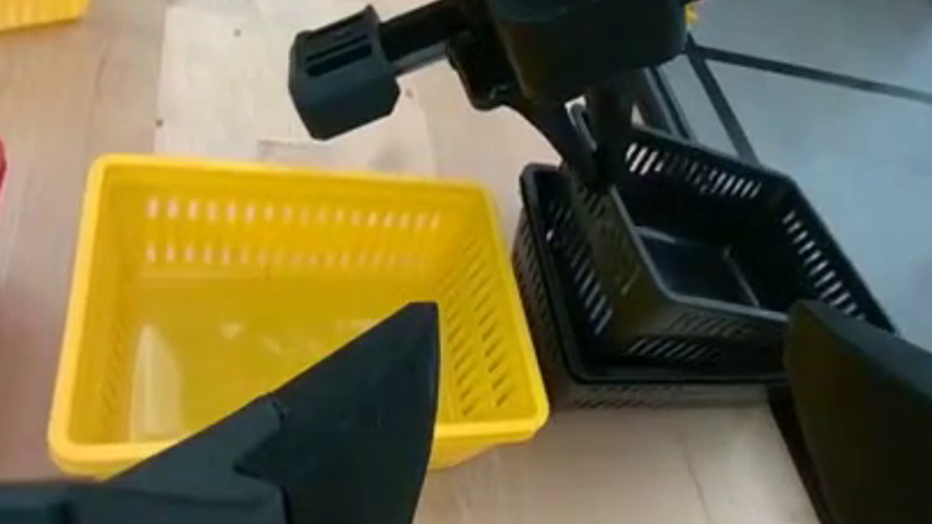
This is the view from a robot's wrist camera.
How much more must the gripper move forward for its fingers to be level with the black basket at (704,229) in cm?

Approximately 28.6 centimeters.

The black basket at (704,229) — left of the gripper or not? (Y/N)

N.

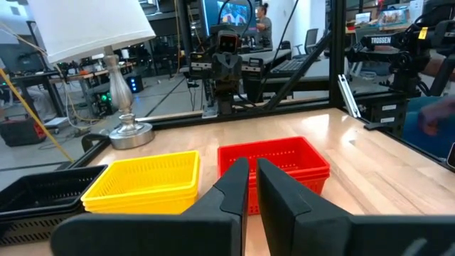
How much more must the gripper move forward for its fingers to be level with the yellow basket at (144,185) in cm?

Approximately 25.3 centimeters.

The red basket at (289,152) — left of the gripper or not? (Y/N)

N.

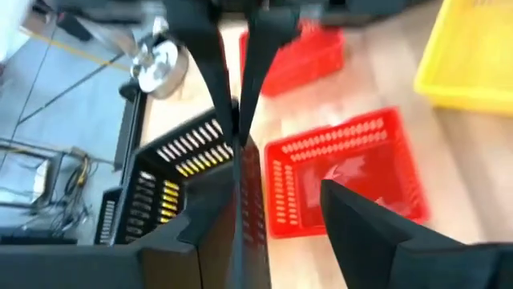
How much more must the gripper move forward for its fingers to be level with the red basket at (353,152) in cm?

Approximately 19.3 centimeters.

The red basket at (353,152) — left of the gripper or not? (Y/N)

N.

